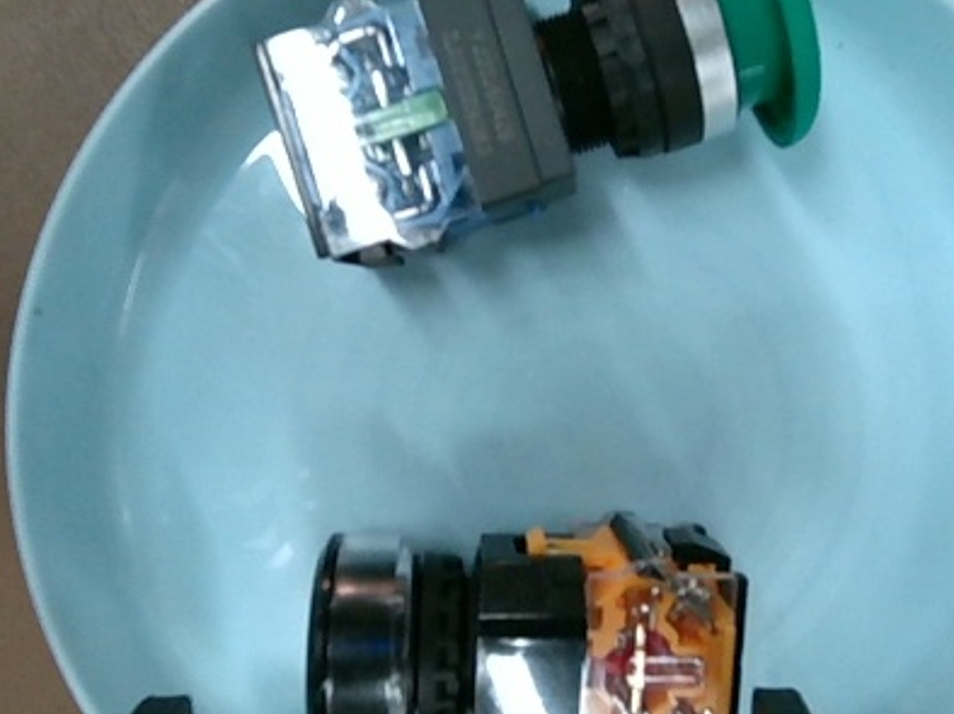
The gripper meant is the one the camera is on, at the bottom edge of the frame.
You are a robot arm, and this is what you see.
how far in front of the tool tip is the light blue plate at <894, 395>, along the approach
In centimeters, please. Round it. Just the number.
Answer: 1
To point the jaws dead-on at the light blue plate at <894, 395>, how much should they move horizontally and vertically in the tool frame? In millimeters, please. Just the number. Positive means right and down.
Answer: (75, -55)
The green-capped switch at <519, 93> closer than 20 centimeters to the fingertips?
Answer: Yes
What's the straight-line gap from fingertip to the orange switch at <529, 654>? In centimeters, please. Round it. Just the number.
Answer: 3
